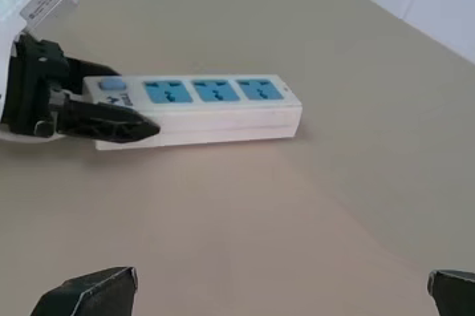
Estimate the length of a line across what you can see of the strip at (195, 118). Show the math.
Real size: about 5.9 cm
Edges: (194, 76), (197, 144)
Size in pixels = sqrt((197 - 194)^2 + (144 - 76)^2) = 68 px
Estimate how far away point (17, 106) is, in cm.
34.1
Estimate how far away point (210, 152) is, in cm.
44.2
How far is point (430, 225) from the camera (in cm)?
44.1
